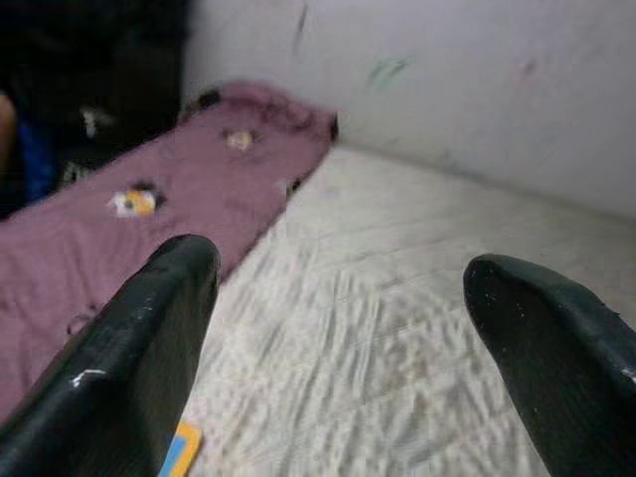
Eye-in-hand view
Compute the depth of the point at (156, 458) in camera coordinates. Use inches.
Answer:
Its depth is about 2.8 inches.
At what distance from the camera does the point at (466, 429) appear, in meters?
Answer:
Estimated at 0.534 meters.
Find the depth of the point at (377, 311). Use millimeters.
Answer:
Roughly 702 millimeters from the viewpoint.
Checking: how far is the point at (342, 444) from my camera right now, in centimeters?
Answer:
Maybe 48.3 centimeters.
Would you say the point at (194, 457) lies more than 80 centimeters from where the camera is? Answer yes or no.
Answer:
No.
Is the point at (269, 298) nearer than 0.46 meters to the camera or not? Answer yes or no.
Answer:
No.
